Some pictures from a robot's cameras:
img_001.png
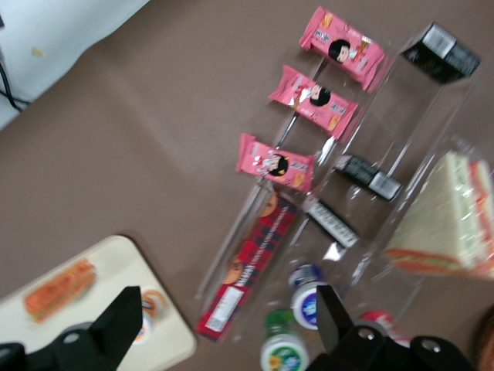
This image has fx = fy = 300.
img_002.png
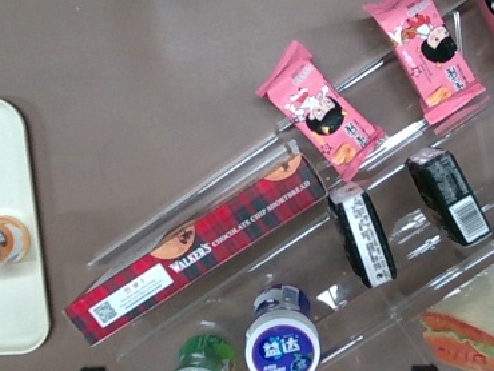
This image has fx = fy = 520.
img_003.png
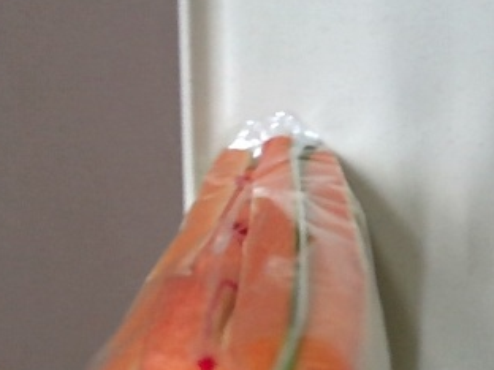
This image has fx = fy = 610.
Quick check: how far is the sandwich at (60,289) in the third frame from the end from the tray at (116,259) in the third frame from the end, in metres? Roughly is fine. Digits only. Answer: 0.10
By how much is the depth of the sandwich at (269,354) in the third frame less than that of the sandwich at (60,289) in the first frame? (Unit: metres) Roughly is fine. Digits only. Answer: 0.41
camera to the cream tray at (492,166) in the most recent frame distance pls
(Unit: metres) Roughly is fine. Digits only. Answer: 0.17
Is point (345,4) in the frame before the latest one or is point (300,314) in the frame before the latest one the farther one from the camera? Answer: point (345,4) in the frame before the latest one
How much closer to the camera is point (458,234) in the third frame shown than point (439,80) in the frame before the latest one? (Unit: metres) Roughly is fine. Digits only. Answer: 0.26
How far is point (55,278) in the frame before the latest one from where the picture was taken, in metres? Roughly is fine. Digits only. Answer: 0.55
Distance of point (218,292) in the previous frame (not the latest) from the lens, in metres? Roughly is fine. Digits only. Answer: 0.53
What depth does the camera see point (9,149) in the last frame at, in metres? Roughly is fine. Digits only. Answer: 0.26
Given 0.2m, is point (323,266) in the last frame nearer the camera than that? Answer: yep
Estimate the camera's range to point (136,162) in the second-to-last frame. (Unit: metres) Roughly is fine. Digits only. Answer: 0.53
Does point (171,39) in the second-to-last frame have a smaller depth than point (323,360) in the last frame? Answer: nope
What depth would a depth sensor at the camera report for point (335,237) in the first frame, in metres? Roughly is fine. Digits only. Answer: 0.38
